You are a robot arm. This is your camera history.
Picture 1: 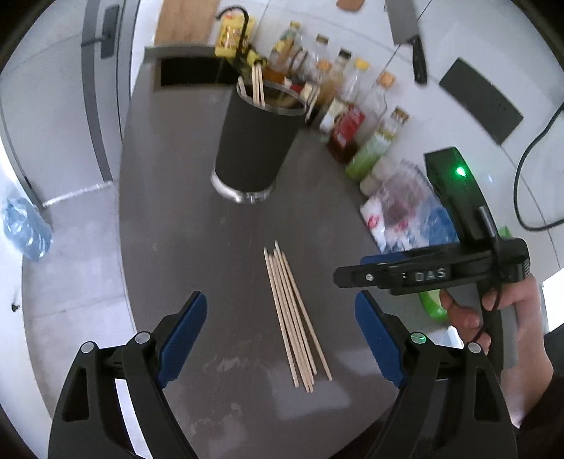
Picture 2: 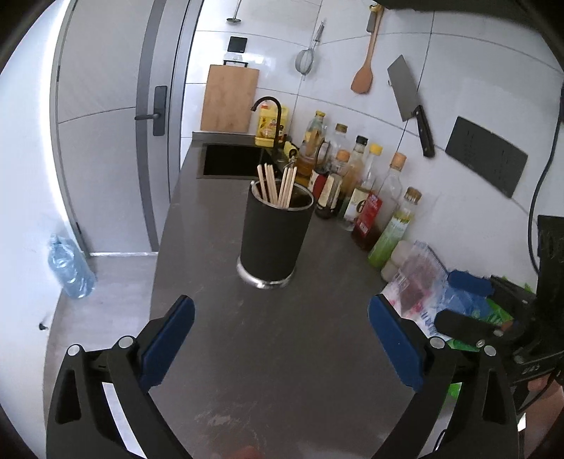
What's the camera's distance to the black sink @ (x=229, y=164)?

108.3 centimetres

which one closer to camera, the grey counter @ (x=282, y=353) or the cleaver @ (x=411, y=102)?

the grey counter

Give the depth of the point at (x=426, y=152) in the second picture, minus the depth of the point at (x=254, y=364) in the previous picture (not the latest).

14.0 centimetres

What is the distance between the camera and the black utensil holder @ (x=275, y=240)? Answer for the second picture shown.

33.0 centimetres

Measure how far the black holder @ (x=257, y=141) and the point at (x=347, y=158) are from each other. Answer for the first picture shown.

31.9 centimetres

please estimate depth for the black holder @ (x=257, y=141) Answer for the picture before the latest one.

25.8 centimetres

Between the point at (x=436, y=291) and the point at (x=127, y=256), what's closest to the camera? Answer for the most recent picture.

the point at (x=436, y=291)

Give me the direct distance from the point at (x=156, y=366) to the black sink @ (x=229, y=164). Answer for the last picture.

113.1 centimetres

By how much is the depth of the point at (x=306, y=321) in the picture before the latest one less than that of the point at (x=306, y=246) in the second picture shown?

22.8 centimetres

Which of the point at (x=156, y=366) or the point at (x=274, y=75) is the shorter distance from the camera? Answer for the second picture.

the point at (x=156, y=366)

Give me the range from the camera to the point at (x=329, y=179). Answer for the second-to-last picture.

45.7 centimetres

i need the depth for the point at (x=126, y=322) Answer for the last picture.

100.6 centimetres

